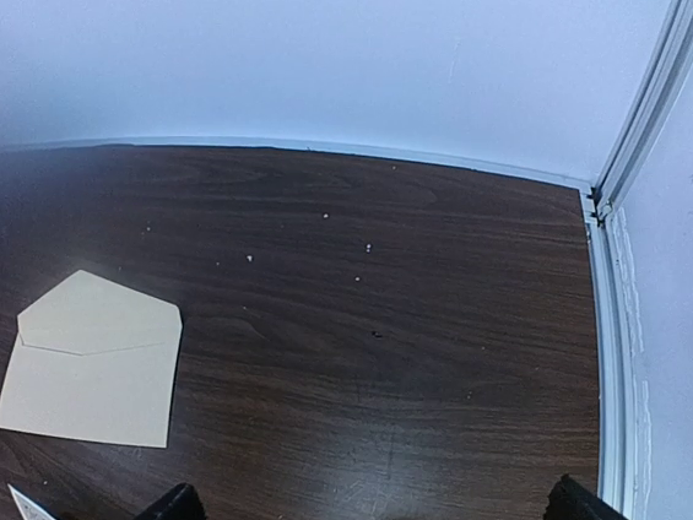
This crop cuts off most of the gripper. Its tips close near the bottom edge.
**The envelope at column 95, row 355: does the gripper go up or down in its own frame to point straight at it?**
Shift down.

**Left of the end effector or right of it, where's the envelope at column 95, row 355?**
That's left.

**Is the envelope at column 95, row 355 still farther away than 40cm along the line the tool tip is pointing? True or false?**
false

